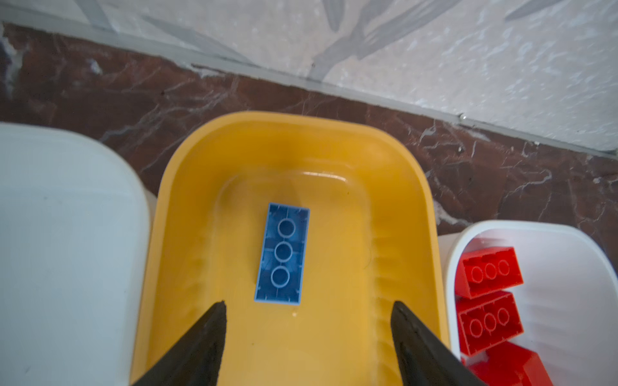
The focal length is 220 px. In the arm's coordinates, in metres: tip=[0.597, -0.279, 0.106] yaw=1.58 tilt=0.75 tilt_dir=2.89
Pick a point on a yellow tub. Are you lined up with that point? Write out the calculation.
Yellow tub: at (294, 117)
Going straight down, the gripper lands at: (285, 292)
Error right in the picture: about -0.003 m
Error up in the picture: about 0.101 m
Picture right, in the arm's axes = (cos(yaw), sin(yaw)) = (cos(1.58), sin(1.58)) = (-0.009, 1.000)
Picture up, in the arm's axes = (-sin(yaw), cos(yaw)) = (-1.000, -0.009)
Move = error right * picture right + error up * picture up = -0.003 * (-0.009, 1.000) + 0.101 * (-1.000, -0.009) = (-0.101, -0.004) m
New position = tip + move = (0.597, -0.279) + (-0.101, -0.004) = (0.496, -0.283) m
Distance to move = sqrt((-0.101)^2 + (-0.004)^2) = 0.101 m
Lined up (within 0.02 m)? 0.101 >= 0.02, so no
